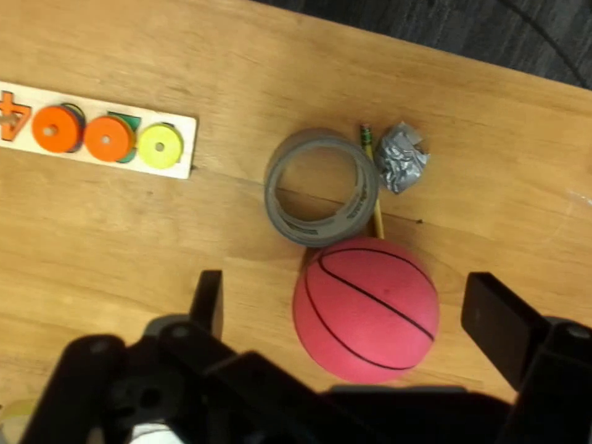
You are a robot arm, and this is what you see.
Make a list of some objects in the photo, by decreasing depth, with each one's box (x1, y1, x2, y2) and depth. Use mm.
yellow pencil: [360, 123, 385, 239]; 385 mm
gray duct tape roll: [265, 129, 379, 248]; 380 mm
red mini basketball: [293, 237, 439, 384]; 324 mm

